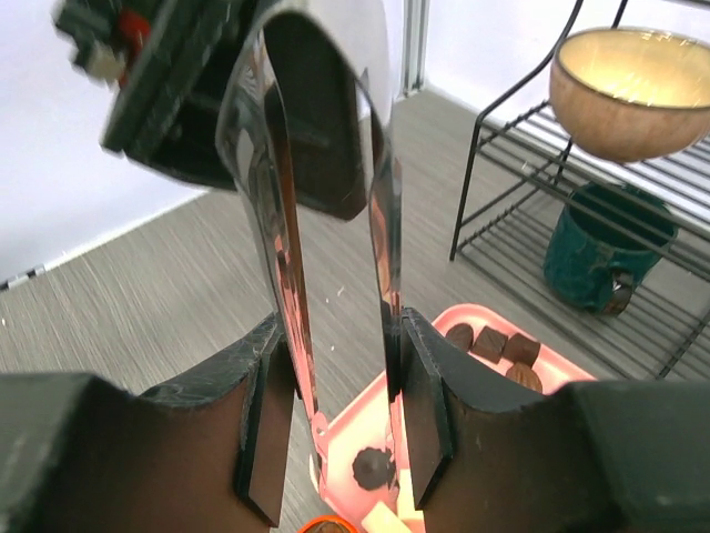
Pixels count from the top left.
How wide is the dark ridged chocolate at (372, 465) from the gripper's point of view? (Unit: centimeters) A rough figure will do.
3 cm wide.

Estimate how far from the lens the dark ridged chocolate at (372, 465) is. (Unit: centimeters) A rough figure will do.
The depth is 31 cm.

